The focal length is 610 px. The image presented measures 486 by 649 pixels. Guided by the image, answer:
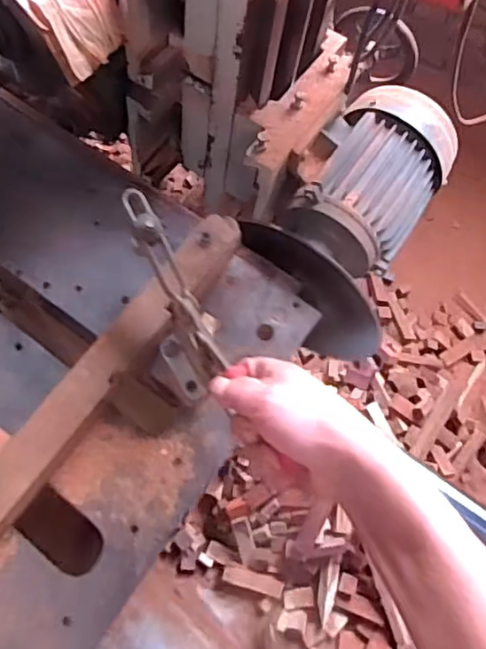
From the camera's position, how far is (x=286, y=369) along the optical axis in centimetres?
47.0

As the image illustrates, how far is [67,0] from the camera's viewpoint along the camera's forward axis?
0.527 metres

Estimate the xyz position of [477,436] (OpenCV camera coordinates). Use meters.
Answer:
(0.498, 0.221, 1.378)

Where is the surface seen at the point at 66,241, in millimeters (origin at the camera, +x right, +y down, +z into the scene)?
(-195, -96, 660)

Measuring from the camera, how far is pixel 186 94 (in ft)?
2.504

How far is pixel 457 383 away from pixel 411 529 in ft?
3.655

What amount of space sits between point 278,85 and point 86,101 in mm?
278

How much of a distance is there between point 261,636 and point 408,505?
977mm

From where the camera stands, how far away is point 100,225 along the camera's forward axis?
676mm

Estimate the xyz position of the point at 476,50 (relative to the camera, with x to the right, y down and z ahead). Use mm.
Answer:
(693, -814, 1684)

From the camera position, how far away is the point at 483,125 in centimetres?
158.1

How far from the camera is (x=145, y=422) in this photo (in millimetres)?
1045

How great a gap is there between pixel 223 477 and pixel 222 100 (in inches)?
32.76

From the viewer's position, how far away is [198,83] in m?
0.736

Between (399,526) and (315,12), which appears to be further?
(315,12)

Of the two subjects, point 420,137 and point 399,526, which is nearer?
point 399,526

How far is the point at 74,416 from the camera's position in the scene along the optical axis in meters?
0.553

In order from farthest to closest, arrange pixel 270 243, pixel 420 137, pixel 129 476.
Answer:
1. pixel 420 137
2. pixel 270 243
3. pixel 129 476

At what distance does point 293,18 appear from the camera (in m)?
0.664

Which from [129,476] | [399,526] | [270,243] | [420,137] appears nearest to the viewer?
[399,526]

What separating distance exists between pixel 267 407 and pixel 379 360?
38.83 inches

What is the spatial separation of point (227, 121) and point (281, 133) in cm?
8.4

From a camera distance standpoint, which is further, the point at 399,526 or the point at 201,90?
the point at 201,90
